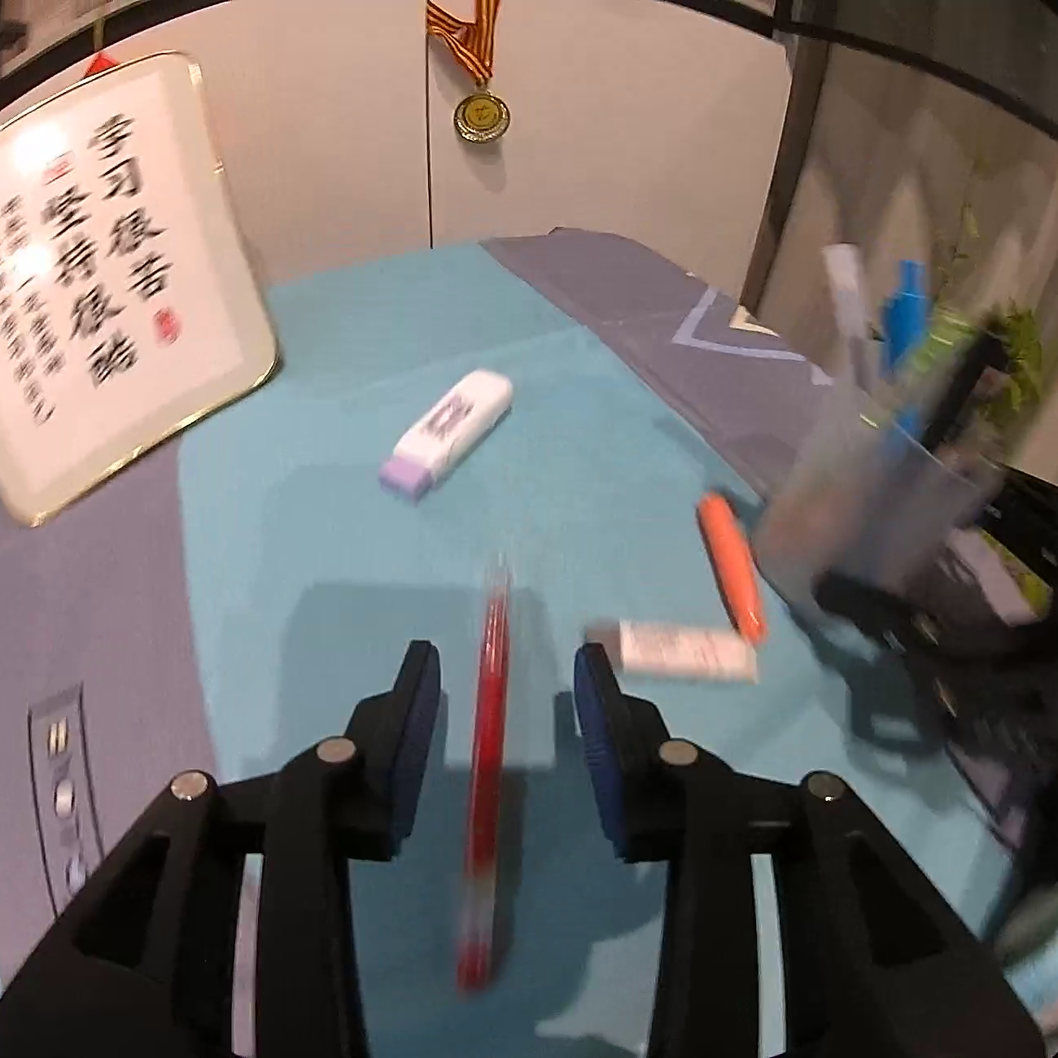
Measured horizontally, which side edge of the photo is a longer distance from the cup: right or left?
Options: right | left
left
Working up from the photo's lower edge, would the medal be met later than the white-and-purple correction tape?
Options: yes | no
yes
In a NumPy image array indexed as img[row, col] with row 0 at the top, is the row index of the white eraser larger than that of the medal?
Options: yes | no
yes
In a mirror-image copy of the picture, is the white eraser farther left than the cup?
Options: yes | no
no
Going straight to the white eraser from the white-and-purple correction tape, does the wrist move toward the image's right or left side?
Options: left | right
right
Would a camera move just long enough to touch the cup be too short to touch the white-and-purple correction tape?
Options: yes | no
yes
